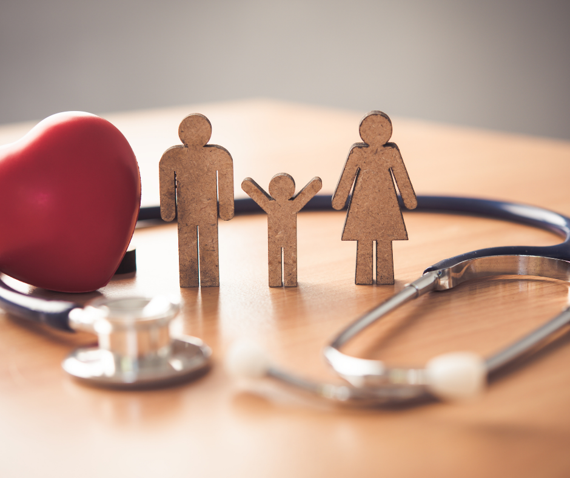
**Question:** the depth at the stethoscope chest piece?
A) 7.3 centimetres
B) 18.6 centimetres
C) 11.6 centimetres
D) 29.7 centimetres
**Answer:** D

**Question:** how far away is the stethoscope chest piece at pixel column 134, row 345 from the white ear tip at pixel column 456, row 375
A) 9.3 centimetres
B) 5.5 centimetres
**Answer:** A

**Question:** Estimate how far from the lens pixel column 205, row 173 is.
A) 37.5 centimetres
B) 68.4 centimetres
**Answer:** A

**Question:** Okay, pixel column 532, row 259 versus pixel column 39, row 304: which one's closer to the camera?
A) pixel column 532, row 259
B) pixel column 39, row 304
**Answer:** B

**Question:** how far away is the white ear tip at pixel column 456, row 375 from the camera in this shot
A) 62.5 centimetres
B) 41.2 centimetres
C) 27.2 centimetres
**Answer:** C

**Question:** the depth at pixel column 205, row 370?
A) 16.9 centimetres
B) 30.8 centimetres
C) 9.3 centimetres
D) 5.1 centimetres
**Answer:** B

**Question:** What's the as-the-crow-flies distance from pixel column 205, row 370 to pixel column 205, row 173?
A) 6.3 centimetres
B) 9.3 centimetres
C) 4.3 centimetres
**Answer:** B

